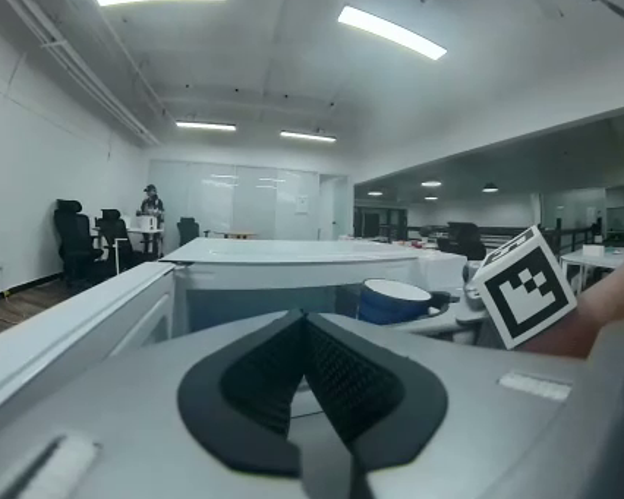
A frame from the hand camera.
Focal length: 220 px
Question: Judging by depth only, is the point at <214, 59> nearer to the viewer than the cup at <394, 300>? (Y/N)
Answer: N

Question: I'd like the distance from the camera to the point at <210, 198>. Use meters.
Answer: about 5.448 meters

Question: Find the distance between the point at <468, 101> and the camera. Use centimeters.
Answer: about 260.5 centimeters

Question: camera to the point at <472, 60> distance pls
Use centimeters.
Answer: about 214.9 centimeters

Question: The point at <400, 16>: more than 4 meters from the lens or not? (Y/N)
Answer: N

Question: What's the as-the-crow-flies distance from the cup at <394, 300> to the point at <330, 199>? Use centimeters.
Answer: about 657.9 centimeters

